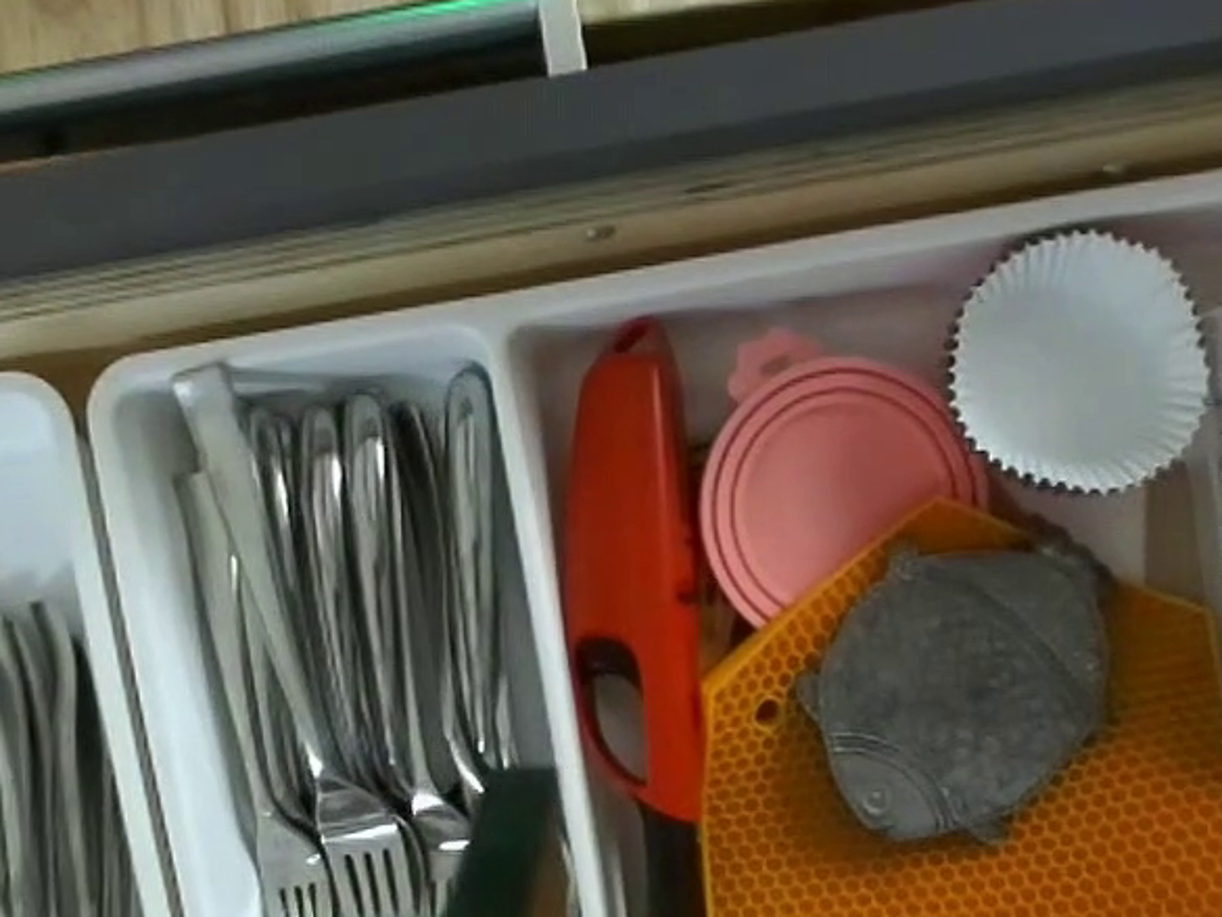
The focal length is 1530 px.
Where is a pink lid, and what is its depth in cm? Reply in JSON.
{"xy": [826, 471], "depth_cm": 47.6}
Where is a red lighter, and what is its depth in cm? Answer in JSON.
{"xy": [629, 548], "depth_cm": 46.2}
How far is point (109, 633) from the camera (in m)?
0.465
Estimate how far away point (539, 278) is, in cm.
46.6
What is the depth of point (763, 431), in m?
0.469
